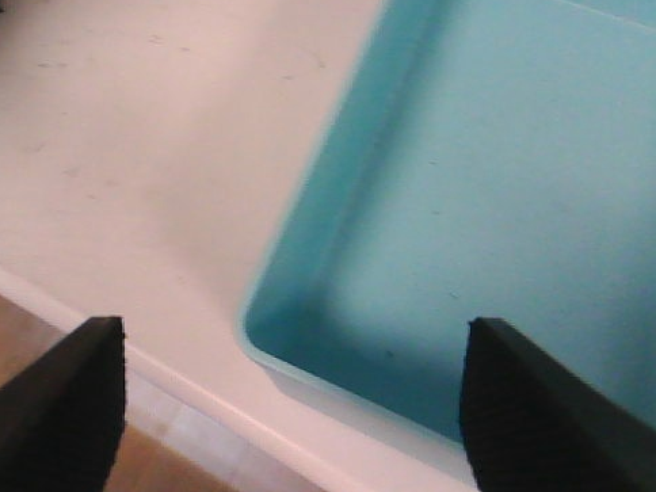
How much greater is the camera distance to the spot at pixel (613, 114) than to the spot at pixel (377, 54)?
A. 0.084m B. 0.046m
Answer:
A
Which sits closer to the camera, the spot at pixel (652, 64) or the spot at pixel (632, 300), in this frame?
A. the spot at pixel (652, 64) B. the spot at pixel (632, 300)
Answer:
B
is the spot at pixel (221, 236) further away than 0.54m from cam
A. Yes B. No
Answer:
B
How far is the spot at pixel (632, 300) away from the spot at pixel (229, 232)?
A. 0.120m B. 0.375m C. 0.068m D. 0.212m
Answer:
D
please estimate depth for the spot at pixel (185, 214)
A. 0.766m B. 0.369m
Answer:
B
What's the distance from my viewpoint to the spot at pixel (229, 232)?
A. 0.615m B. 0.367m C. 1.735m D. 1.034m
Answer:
B
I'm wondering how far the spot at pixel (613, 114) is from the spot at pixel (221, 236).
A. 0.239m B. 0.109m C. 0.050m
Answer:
A
